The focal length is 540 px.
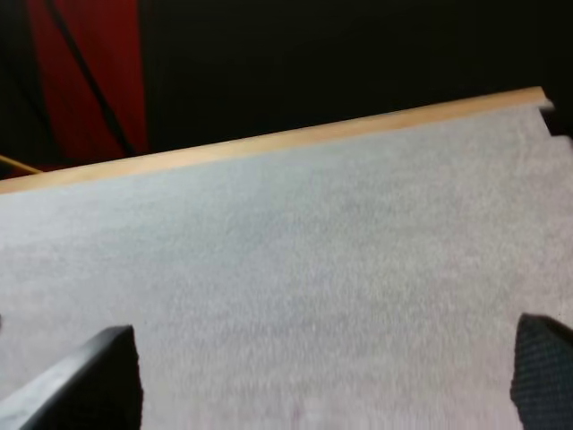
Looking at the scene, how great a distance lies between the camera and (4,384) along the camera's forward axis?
1.673ft

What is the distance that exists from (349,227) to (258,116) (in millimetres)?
876

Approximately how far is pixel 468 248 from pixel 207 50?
984mm

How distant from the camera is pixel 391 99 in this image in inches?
49.56

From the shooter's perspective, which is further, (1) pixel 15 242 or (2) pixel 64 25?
(2) pixel 64 25

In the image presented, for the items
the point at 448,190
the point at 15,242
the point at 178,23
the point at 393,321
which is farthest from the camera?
the point at 178,23

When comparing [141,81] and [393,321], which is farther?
[141,81]

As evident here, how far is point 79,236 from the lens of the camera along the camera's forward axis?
2.157ft

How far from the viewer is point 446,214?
514 millimetres

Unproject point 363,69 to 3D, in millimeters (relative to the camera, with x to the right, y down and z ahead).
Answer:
(157, -346, 1229)

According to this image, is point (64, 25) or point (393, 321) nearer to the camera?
point (393, 321)

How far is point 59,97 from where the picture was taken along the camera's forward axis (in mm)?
1460

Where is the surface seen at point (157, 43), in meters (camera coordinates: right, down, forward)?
(-0.323, -0.429, 1.307)

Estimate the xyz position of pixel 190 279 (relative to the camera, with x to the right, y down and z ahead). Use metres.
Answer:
(-0.103, 0.057, 0.548)

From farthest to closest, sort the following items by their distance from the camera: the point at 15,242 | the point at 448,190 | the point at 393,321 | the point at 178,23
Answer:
the point at 178,23 > the point at 15,242 > the point at 448,190 > the point at 393,321

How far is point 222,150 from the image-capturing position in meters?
0.72

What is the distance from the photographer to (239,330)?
0.48 meters

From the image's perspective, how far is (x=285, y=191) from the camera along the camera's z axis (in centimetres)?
61.0

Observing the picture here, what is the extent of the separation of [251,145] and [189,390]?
0.35 m

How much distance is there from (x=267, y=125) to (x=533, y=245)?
3.218 feet

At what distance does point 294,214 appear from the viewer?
1.888 feet

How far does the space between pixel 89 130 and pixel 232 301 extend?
1.17 meters

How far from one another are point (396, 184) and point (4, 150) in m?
1.38
